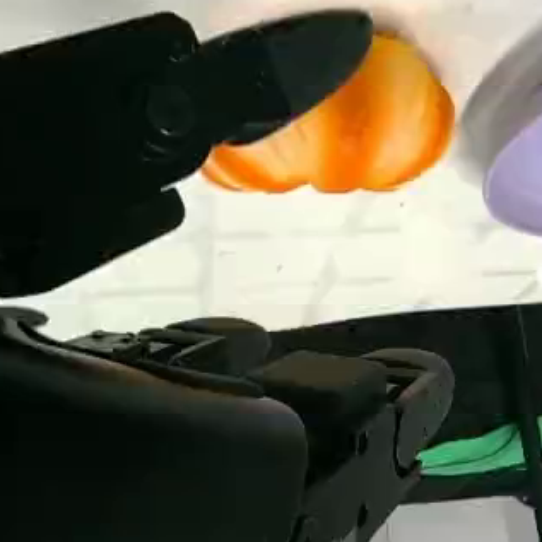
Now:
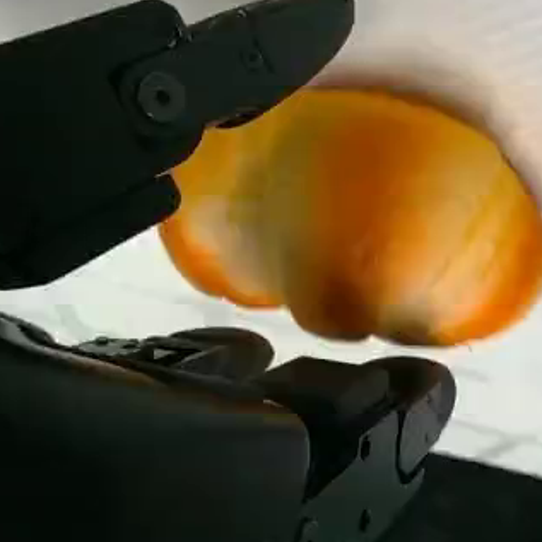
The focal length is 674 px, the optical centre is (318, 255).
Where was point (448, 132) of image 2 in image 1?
[384, 45]
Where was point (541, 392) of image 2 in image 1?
[455, 226]
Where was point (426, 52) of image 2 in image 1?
[361, 0]
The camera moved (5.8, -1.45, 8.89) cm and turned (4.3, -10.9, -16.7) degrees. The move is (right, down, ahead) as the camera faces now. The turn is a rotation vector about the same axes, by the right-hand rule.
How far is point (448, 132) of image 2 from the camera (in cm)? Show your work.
Same point in image 1: (384, 45)
Lens distortion: small
Without the rotation = (384, 45) rotated by (-4.3, 10.9, 16.7) degrees = (566, 138)
Parallax in x = 566 - 448 = 118 px
Pixels from centre = 566 - 318 = 248 px
Depth = (focal length · move right - pixels from centre · move ahead) / parallax = (674 · 5.8 - 248 · 8.89) / 118 = (3909.2 - 2204.72) / 118 = 1704.48 / 118 = 14.4 cm
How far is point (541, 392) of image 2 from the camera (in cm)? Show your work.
Same point in image 1: (455, 226)
Lens distortion: small
Without the rotation = (455, 226) rotated by (-4.3, 10.9, 16.7) degrees = (589, 338)
Parallax in y = 338 - 392 = -54 px
Pixels from centre = 338 - 255 = 83 px
Depth = (focal length · move down - pixels from centre · move ahead) / parallax = (674 · (-1.45) - 83 · 8.89) / (-54) = (-977.3 - 737.87) / (-54) = -1715.17 / (-54) = 31.8 cm
